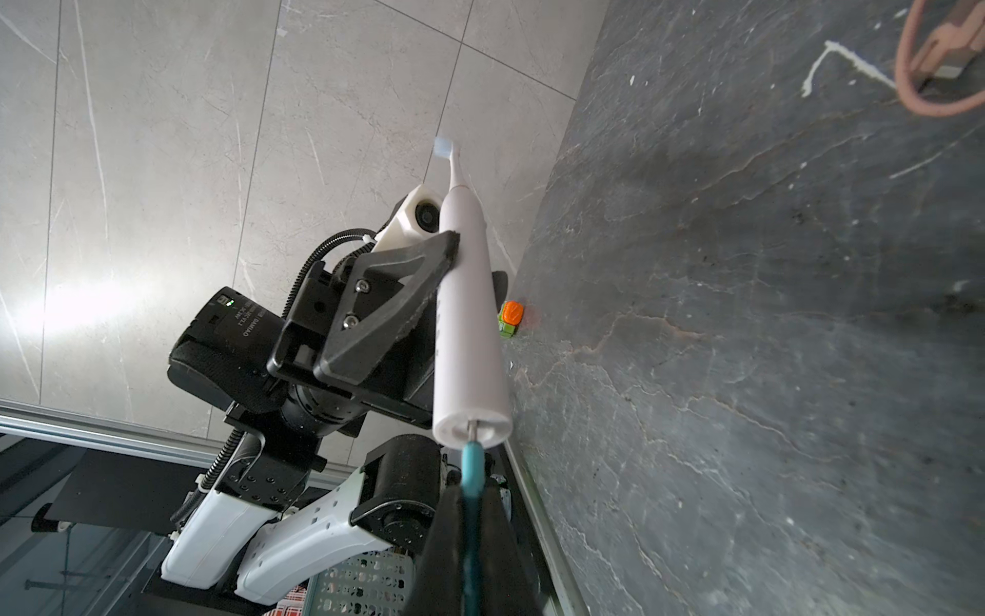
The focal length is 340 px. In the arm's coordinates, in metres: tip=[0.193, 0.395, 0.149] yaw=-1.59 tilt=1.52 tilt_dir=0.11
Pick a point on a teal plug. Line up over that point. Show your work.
Teal plug: at (473, 464)
Where the gripper would land: (831, 588)
Error right in the image ≈ 0.012 m (as if seen from straight overhead; perspective puts the point's pixel left of the landing spot)
Error up in the image ≈ 0.003 m
Image right, in the arm's axes = (cos(yaw), sin(yaw)) = (cos(-1.59), sin(-1.59)) = (-0.019, -1.000)
Image up, in the arm's axes = (-sin(yaw), cos(yaw)) = (1.000, -0.019)
Move = error right × image right + error up × image up = 0.012 × (-0.019, -1.000) + 0.003 × (1.000, -0.019) = (0.003, -0.012) m
New position = tip + move = (0.193, 0.395) + (0.003, -0.012) = (0.196, 0.383) m
Length of the move = √(0.003² + (-0.012)²) = 0.012 m
Lined up before moving (within 0.02 m)? 0.012 < 0.02, so yes
